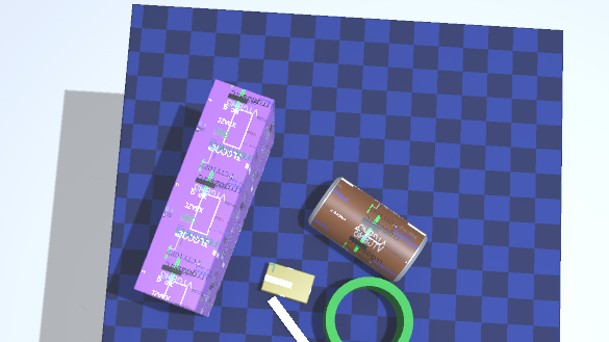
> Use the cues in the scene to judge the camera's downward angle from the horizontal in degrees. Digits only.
77
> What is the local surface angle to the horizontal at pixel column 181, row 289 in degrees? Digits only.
0
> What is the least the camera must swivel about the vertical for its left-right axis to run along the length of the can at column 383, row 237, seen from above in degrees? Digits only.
35
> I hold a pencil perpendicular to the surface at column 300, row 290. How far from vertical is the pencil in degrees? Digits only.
0
